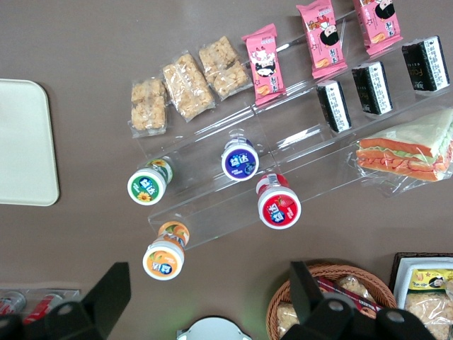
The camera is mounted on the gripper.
Which way could the blue-lidded canister near column 240, row 159 slide in the image and risk hitting the orange-lidded canister near column 165, row 256, right or left? -> left
Project the centers of the red-lidded canister near column 278, row 205 and the small cylindrical green gum canister near column 149, row 183 onto the image's horizontal axis. Which end of the resulting interval, right or left, comes from the red-lidded canister near column 278, row 205? -> right
If the small cylindrical green gum canister near column 149, row 183 were knocked directly away from the red-lidded canister near column 278, row 205, would it slide toward the right or left edge of the picture? -> left
Which way would a fan aimed from the orange-lidded canister near column 165, row 256 at the blue-lidded canister near column 240, row 159 push the air, left or right as seen by the camera? -> right
